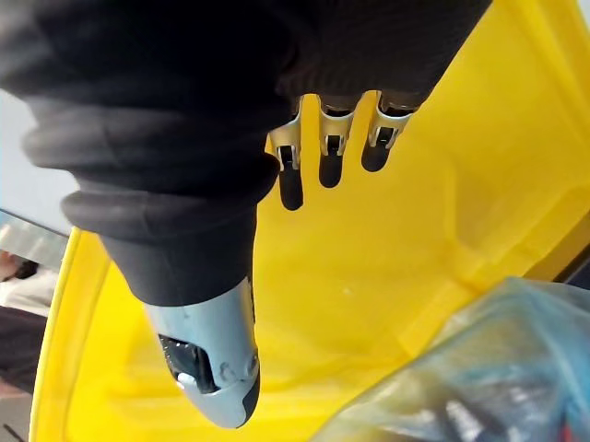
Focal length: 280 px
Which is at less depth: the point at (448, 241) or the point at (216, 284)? The point at (216, 284).
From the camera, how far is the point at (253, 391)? Roughly 8.2 cm.
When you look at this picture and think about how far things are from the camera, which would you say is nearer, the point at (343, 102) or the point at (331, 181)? The point at (343, 102).
